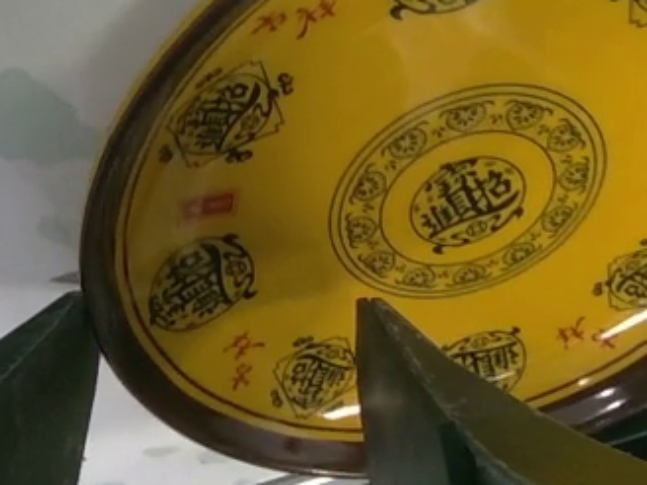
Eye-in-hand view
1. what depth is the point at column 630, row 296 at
Roughly 182 mm from the viewpoint.
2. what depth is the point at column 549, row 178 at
Roughly 153 mm from the viewpoint.
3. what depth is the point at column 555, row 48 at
Roughly 131 mm from the viewpoint.
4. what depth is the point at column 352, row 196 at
Roughly 145 mm from the viewpoint.
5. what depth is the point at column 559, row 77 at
Roughly 136 mm from the viewpoint.
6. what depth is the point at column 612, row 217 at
Roughly 164 mm from the viewpoint.
